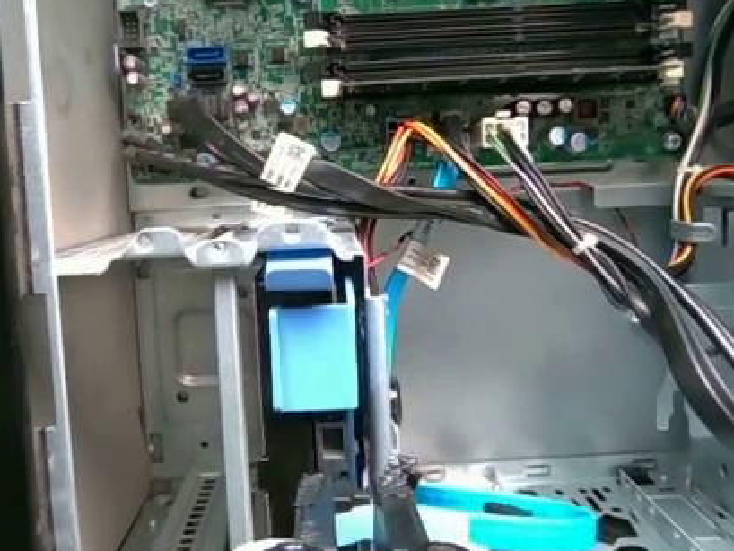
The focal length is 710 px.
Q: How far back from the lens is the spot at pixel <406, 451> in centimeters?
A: About 34.8 cm
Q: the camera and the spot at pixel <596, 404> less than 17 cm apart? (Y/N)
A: N
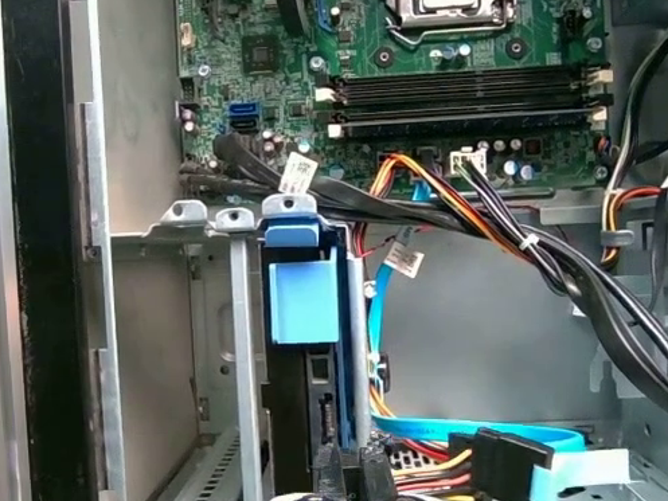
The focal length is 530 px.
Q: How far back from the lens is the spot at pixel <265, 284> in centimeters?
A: About 17.2 cm
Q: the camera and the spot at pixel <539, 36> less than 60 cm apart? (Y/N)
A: Y
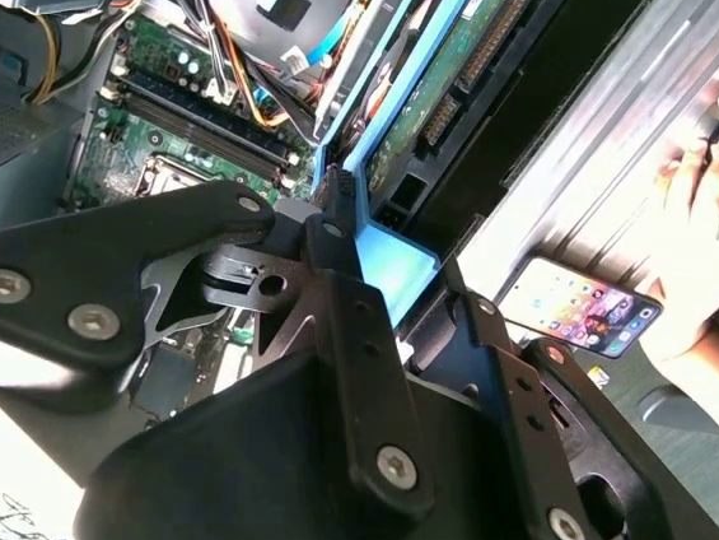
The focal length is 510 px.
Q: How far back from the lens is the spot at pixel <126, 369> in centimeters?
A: About 6.6 cm
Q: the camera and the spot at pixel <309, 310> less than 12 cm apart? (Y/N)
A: Y
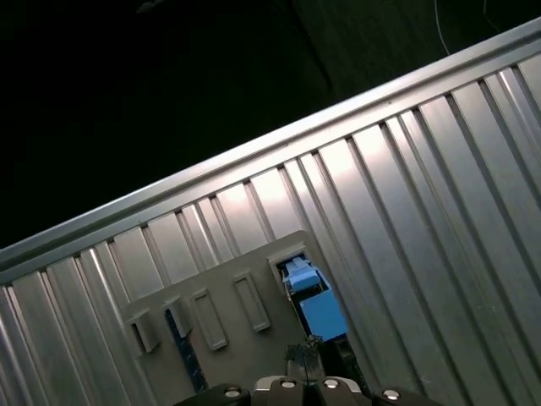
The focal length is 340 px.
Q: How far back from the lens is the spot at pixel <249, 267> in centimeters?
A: About 34.2 cm
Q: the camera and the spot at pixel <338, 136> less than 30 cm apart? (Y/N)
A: N
